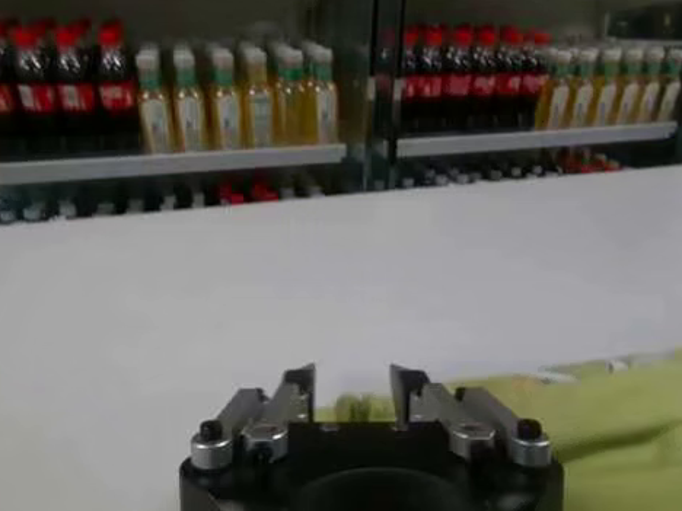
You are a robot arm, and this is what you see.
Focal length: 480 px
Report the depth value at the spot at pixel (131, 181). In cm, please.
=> 119.0
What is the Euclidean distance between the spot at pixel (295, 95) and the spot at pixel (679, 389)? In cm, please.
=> 90.7
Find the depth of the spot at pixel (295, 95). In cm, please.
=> 103.4
